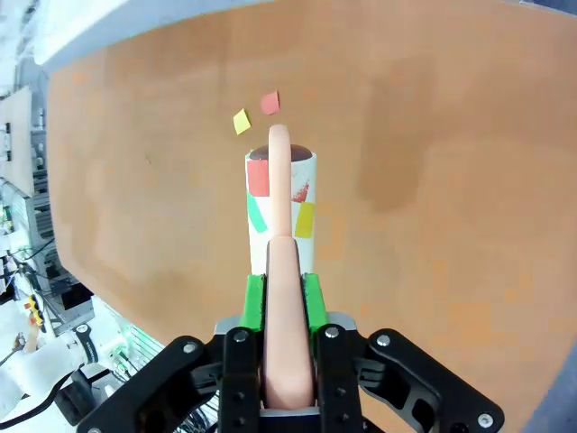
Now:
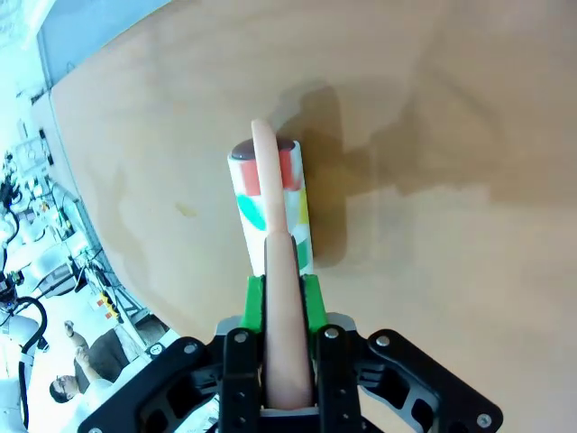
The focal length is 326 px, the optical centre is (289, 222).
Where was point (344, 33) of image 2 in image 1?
[274, 47]
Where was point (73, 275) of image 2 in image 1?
[3, 277]
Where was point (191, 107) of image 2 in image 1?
[179, 86]
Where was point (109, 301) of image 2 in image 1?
[36, 306]
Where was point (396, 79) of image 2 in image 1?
[293, 68]
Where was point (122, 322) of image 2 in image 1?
[44, 332]
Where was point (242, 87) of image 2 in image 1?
[215, 73]
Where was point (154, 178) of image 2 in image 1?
[133, 140]
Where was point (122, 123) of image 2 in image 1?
[118, 99]
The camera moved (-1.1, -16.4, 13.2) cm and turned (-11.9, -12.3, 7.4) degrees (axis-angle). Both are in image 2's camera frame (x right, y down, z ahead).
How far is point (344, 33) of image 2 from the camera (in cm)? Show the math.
Same point in image 1: (274, 47)
Lens distortion: too large to triangulate
Estimated depth ≈ 16.1 cm
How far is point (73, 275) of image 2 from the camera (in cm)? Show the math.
Same point in image 1: (3, 277)
Lens distortion: too large to triangulate
Estimated depth ≈ 226.3 cm
